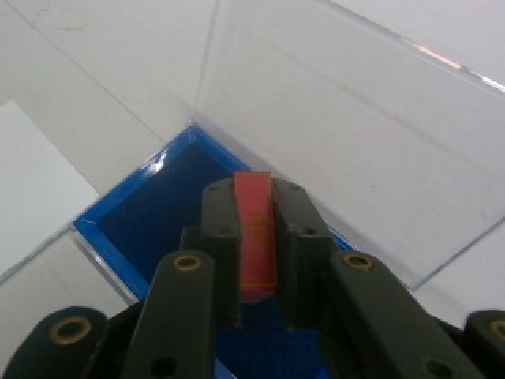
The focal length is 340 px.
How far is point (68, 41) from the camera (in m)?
0.254
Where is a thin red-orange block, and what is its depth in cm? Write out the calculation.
Location: (251, 182)
Edges: (252, 172), (257, 300)
Apparent size = √((257 − 252)² + (300 − 172)²) = 128 px
Real size ≈ 3.7 cm
Depth = focal length × real size ÷ apparent size = 340 × 3.7 ÷ 128 = 9.8 cm
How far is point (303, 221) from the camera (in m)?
0.081
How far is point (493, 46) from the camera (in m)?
0.245
